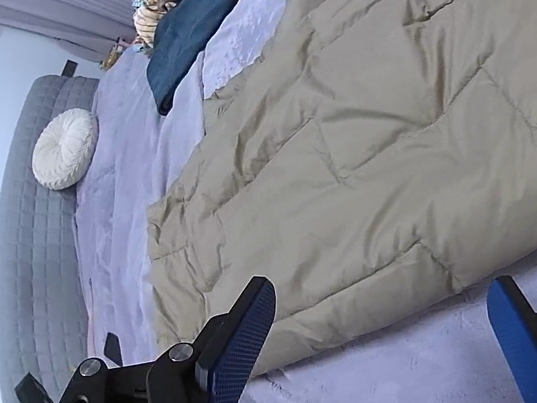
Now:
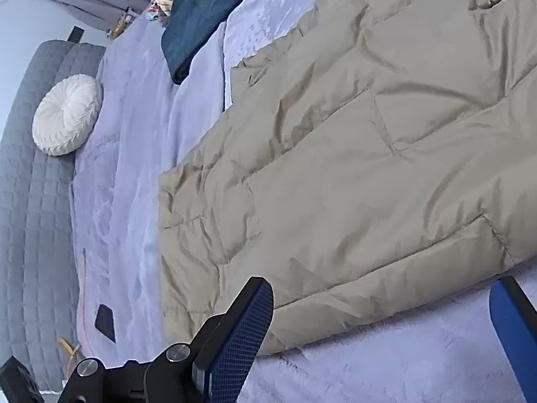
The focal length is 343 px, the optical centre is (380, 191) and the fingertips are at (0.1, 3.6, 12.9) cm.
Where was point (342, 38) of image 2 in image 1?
[290, 67]
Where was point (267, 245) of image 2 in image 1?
[237, 274]
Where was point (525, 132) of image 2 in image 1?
[462, 150]
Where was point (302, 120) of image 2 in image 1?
[258, 151]
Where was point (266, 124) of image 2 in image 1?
[228, 157]
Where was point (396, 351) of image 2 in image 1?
[365, 372]
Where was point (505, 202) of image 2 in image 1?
[440, 227]
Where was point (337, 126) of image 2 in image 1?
[289, 156]
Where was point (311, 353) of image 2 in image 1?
[291, 374]
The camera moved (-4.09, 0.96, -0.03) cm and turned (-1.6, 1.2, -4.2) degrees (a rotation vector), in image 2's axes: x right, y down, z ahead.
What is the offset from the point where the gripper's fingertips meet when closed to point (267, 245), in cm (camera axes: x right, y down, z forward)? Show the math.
Same point in image 1: (237, 274)
Lens distortion: too large to triangulate
Depth by eye ≈ 27.2 cm
Right of the camera ≈ -9.4 cm
Down from the camera ≈ 4.5 cm
Offset = (right, down, depth) − fingertips = (-9.4, 4.5, 27.2) − (0.1, 3.6, 12.9) = (-9.5, 0.9, 14.3) cm
Between the fingers? no
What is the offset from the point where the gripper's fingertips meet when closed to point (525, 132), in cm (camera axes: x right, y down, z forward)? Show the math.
Same point in image 1: (462, 150)
Lens distortion: too large to triangulate
Depth by eye ≈ 18.2 cm
Right of the camera ≈ 8.3 cm
Down from the camera ≈ -3.4 cm
Offset = (right, down, depth) − fingertips = (8.3, -3.4, 18.2) − (0.1, 3.6, 12.9) = (8.2, -7.0, 5.3) cm
Between the fingers? no
